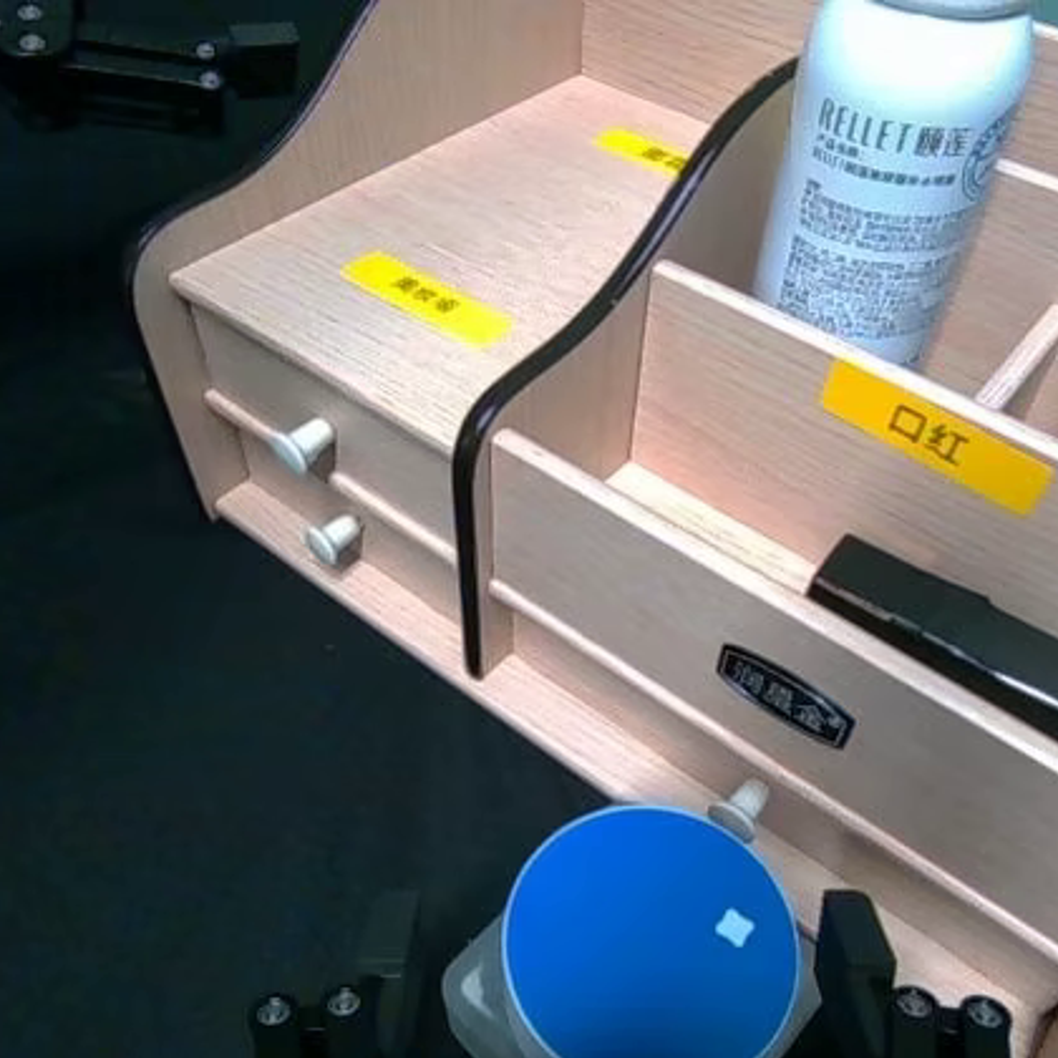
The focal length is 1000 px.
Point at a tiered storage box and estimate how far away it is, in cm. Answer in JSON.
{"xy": [535, 280], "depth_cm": 26.0}
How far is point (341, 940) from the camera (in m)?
0.229
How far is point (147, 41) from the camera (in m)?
0.259
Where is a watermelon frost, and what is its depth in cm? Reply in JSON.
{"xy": [646, 968], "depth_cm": 17.5}
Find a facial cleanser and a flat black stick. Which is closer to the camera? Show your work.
Facial cleanser: at (898, 152), depth ≈ 18.6 cm
Flat black stick: at (986, 656), depth ≈ 20.9 cm
Comparison: 18.6 < 20.9
Closer: facial cleanser
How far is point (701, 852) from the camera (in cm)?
18.9
